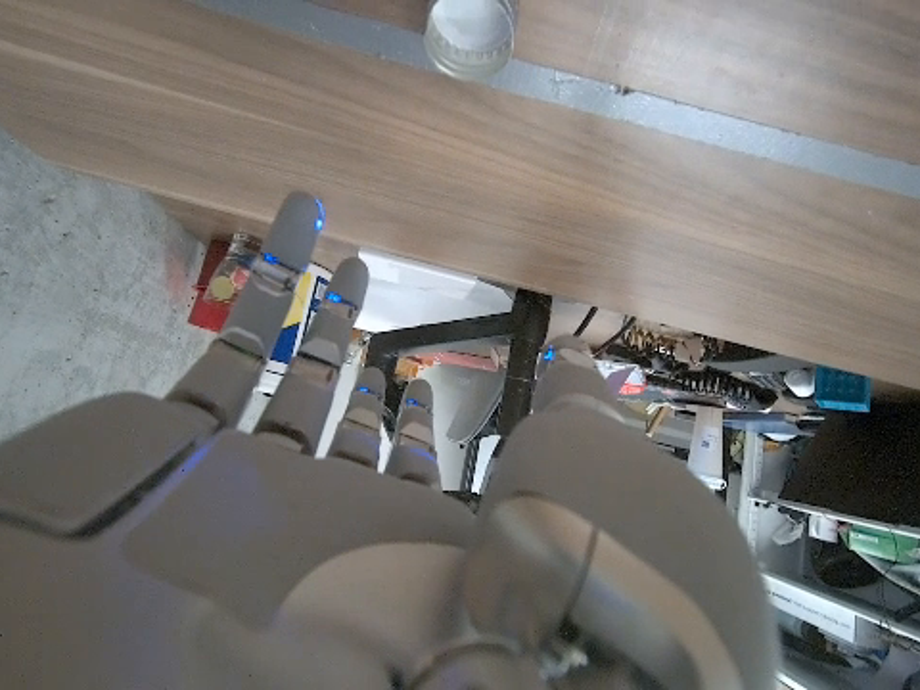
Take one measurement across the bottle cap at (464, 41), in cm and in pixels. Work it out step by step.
Real span ≈ 3.7 cm
Edge pixels: (424, 41), (512, 41)
Span in pixels = 512 − 424 = 88 px
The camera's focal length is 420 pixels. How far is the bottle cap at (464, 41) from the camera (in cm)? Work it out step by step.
Depth = focal length × real span / span in pixels = 420 × 3.7 / 88 = 17.7 cm
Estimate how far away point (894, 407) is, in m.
0.72
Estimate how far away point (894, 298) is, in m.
0.31
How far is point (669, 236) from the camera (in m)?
0.30
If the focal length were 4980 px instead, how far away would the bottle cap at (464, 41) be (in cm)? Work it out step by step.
Depth = focal length × real span / span in pixels = 4980 × 3.7 / 88 = 209.4 cm
